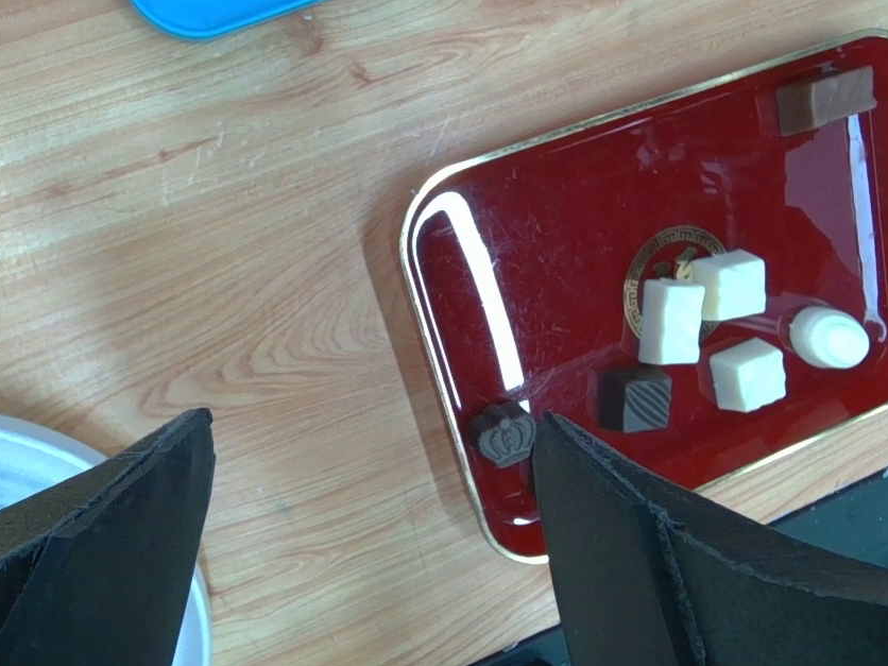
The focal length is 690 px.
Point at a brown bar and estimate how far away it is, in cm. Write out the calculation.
Location: (824, 100)
Edges: (778, 112), (874, 90)
Apparent span = sqrt((874 - 778)^2 + (112 - 90)^2) = 98 px
Real span: about 3.9 cm
Depth = focal length * real span / apparent span = 690 * 3.9 / 98 = 27.5 cm
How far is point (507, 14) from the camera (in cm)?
25.9
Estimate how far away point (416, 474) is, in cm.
28.9
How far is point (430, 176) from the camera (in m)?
0.265
